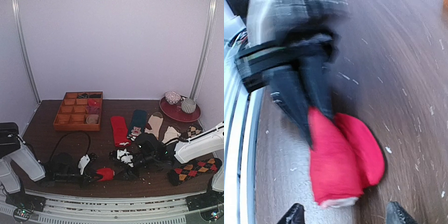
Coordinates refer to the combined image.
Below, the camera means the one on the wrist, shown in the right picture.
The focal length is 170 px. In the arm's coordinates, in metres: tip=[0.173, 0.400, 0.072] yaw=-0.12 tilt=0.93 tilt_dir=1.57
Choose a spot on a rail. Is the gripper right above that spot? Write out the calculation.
Rail: pixel (225, 152)
Going straight down, the gripper lands at: (356, 210)
Error right in the image ≈ -0.181 m
Error up in the image ≈ 0.064 m
Image right, in the arm's axes = (cos(yaw), sin(yaw)) = (cos(-0.12), sin(-0.12)) = (0.993, -0.120)
Image up, in the arm's axes = (-sin(yaw), cos(yaw)) = (0.120, 0.993)
Move = error right × image right + error up × image up = -0.181 × (0.993, -0.120) + 0.064 × (0.120, 0.993) = (-0.172, 0.085) m
Goal = tip + move = (0.173, 0.400) + (-0.172, 0.085) = (0.001, 0.485) m
Length of the move = √((-0.172)² + 0.085²) = 0.192 m
Lined up (within 0.02 m)? 0.192 ≥ 0.02, so no
